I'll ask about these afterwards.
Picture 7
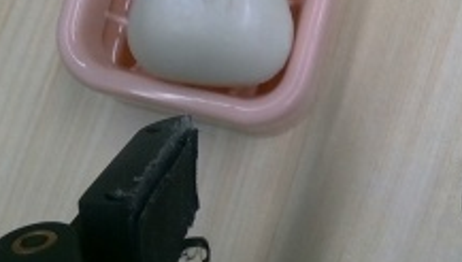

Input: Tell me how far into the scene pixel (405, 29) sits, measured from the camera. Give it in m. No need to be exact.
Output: 0.17
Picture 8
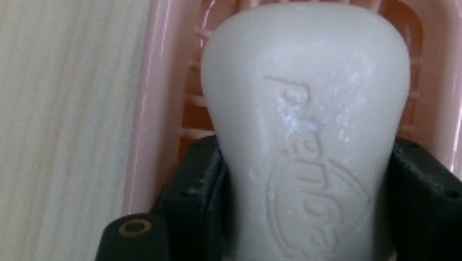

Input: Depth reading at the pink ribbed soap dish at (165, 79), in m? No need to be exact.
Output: 0.10
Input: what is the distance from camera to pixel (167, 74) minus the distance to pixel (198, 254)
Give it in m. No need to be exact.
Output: 0.03
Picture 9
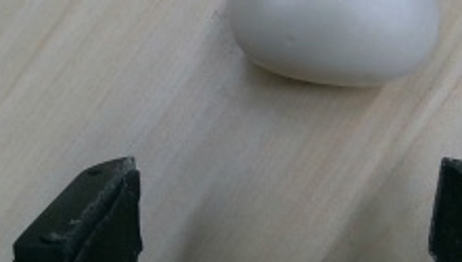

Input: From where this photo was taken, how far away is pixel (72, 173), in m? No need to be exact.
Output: 0.13
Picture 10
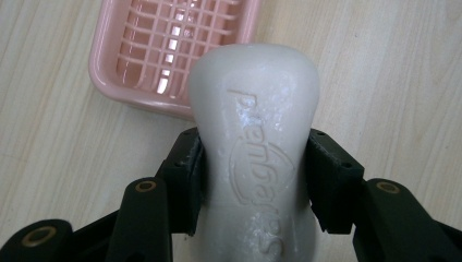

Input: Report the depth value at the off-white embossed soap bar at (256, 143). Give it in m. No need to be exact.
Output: 0.07
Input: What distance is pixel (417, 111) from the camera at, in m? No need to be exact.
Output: 0.16
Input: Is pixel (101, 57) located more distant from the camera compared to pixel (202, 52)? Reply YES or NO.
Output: NO.
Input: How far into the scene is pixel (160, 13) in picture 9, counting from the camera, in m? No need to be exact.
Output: 0.14
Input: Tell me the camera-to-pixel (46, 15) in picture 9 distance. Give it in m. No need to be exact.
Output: 0.15
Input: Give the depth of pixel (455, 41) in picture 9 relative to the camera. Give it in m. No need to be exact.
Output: 0.13
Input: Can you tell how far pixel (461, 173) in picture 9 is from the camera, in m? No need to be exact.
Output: 0.09
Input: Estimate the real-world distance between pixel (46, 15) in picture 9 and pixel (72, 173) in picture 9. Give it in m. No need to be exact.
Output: 0.05
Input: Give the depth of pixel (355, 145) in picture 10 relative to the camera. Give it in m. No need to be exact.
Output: 0.16
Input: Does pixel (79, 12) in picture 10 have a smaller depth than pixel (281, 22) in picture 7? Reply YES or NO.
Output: NO.
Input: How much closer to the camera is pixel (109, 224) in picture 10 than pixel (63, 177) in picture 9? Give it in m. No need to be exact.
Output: 0.07
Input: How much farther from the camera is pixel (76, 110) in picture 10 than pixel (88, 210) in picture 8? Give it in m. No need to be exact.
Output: 0.03
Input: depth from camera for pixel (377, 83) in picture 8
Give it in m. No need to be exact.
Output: 0.07
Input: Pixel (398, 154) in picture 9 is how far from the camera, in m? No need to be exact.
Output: 0.12
